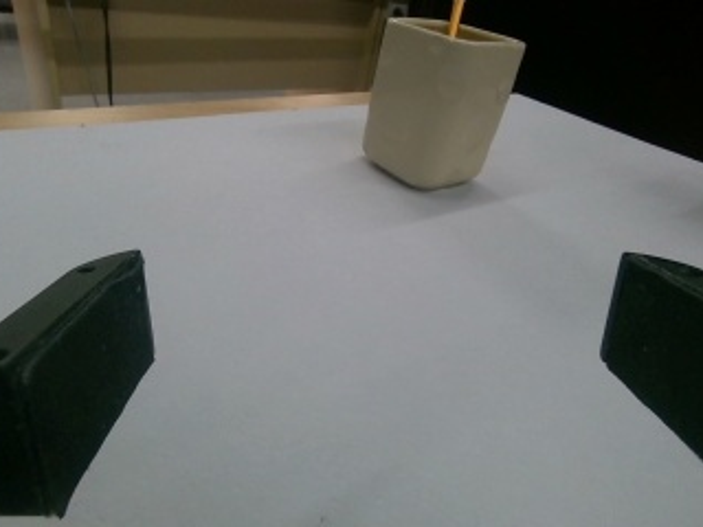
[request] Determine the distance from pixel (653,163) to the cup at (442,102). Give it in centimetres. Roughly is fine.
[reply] 34
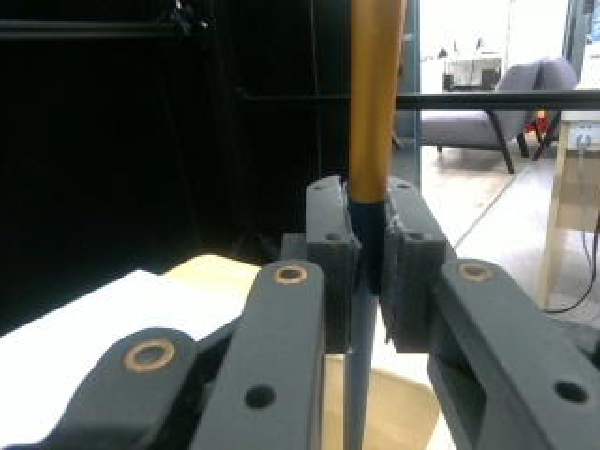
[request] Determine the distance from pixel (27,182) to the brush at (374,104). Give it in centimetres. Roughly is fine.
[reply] 119
